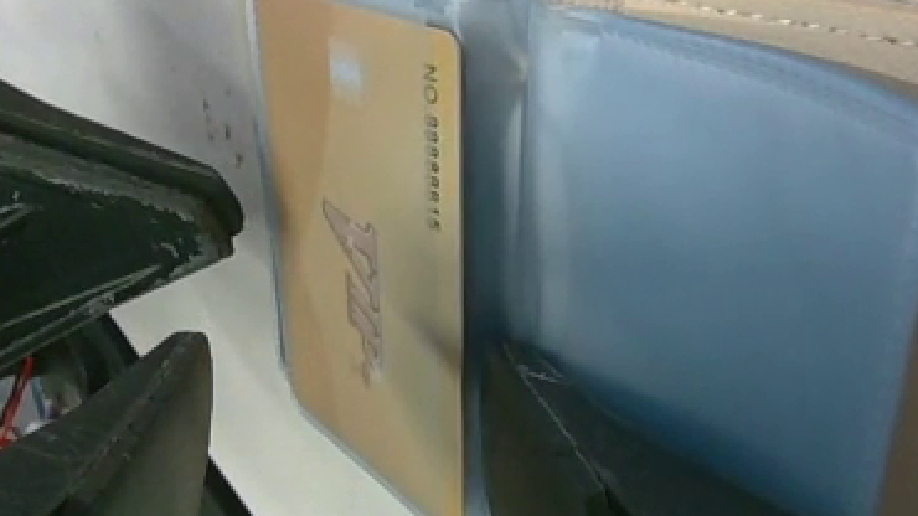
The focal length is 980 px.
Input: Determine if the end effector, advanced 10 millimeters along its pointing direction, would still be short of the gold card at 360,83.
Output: Yep.
